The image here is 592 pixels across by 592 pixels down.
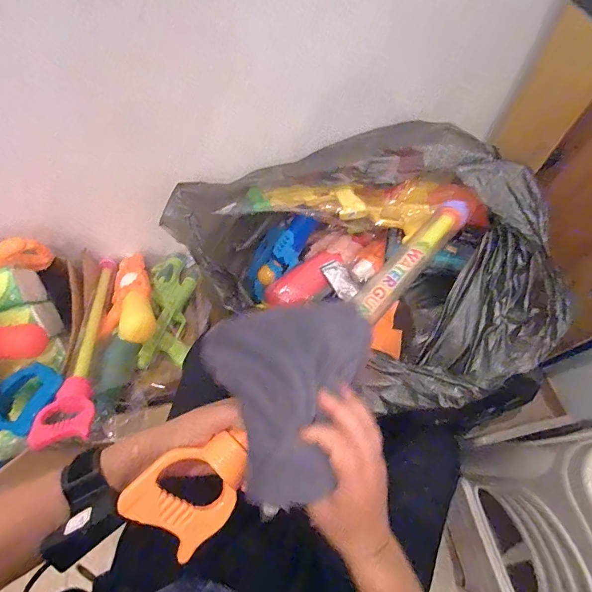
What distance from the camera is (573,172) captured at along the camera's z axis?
69.5 cm

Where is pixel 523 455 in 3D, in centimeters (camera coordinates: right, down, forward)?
(40.3, 28.3, 63.9)

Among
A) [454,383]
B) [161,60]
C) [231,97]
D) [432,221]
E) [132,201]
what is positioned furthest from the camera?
[132,201]

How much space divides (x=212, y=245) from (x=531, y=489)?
0.718m

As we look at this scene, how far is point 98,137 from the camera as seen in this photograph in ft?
2.602

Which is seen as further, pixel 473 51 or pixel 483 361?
pixel 473 51

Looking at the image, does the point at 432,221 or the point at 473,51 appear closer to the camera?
the point at 432,221

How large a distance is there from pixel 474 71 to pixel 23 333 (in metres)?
1.061

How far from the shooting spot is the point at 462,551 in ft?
2.907

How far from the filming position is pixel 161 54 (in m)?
0.698

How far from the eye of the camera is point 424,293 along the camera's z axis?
744 millimetres

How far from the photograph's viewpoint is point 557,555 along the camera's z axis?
1.797 feet

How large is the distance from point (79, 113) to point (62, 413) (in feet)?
1.899

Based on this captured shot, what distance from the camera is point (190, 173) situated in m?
0.915

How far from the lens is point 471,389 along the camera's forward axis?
1.886 feet

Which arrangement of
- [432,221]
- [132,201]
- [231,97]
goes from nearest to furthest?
[432,221] → [231,97] → [132,201]

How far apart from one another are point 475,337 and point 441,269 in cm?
16.9

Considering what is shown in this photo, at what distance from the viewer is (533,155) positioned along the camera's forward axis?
0.751m

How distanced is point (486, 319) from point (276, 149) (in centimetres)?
65.2

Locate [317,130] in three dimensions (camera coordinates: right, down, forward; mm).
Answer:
(56, -429, 937)

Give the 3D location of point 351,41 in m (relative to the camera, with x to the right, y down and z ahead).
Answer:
(0.122, -0.555, 0.788)

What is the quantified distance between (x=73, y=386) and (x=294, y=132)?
0.757m
